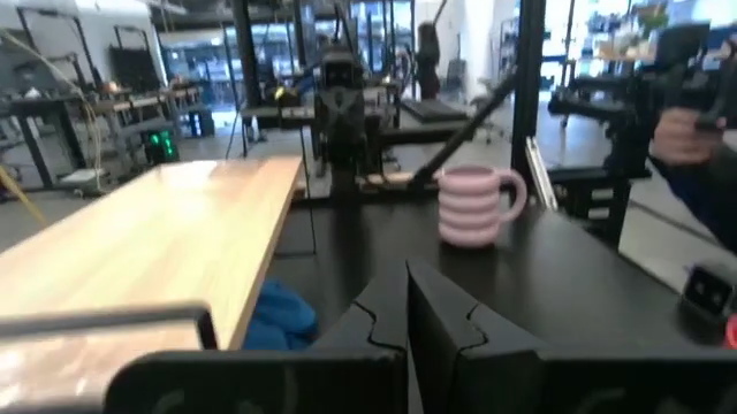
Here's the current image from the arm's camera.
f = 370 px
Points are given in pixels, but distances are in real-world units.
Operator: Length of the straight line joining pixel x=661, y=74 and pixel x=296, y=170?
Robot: 73.3 cm
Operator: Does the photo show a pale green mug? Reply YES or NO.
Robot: NO
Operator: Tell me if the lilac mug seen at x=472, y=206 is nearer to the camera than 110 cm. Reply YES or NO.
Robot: YES
